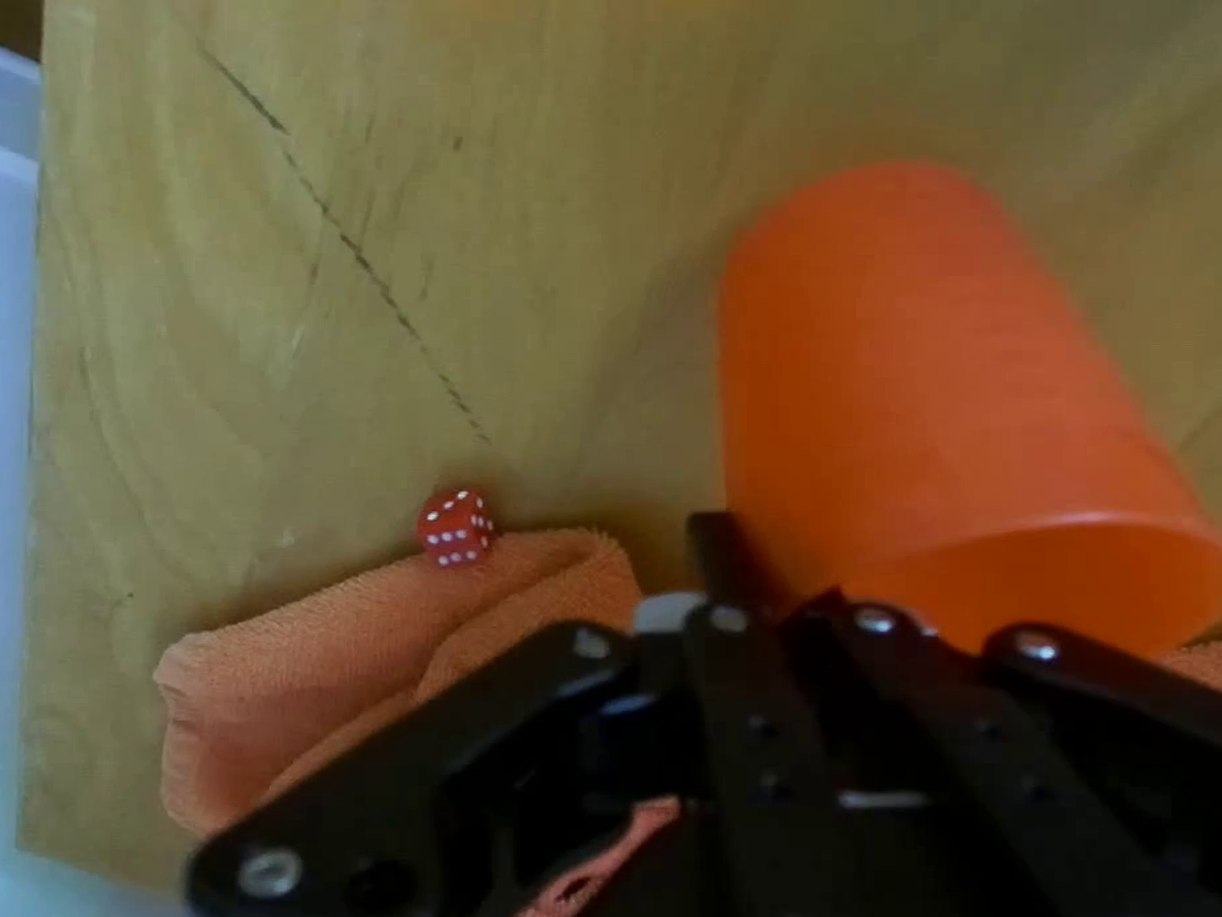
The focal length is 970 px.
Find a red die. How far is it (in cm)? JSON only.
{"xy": [457, 526], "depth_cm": 25.1}
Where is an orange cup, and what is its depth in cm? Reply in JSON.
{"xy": [928, 386], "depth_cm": 14.9}
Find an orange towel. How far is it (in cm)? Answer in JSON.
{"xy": [370, 692], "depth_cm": 29.1}
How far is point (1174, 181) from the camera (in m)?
0.19
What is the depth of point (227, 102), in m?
0.21
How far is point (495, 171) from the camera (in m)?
0.21
